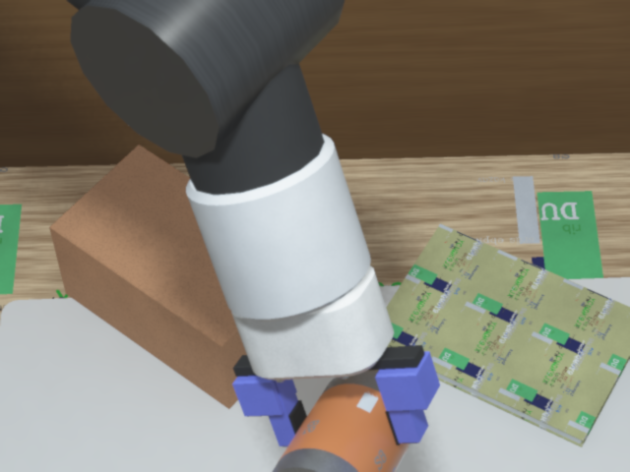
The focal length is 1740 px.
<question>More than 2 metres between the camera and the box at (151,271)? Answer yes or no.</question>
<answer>no</answer>
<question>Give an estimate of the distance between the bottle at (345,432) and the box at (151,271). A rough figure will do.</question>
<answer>0.4 metres</answer>
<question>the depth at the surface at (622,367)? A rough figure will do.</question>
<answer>1.2 metres</answer>
